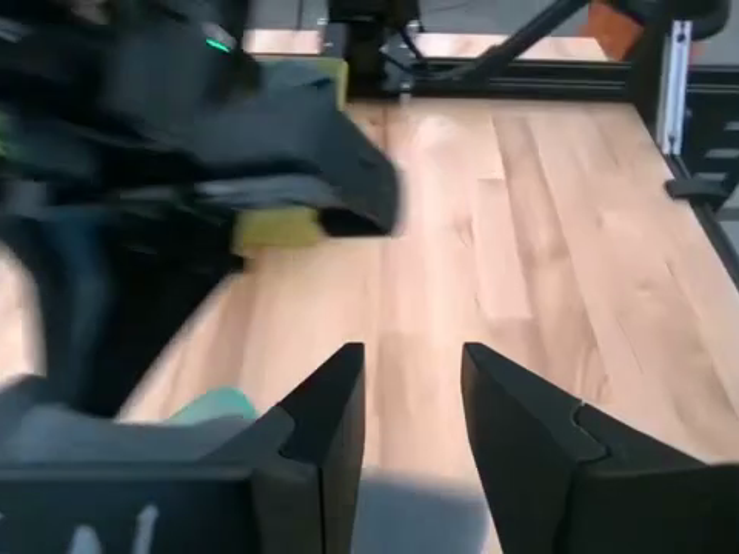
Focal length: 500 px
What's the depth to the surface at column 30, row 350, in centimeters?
41.3 centimeters
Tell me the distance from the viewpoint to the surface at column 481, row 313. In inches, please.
17.7 inches
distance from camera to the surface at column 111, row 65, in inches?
5.3 inches
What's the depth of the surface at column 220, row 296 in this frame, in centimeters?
45.6 centimeters
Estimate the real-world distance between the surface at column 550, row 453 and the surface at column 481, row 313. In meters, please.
0.392 meters
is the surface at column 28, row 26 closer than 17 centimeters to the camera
Yes
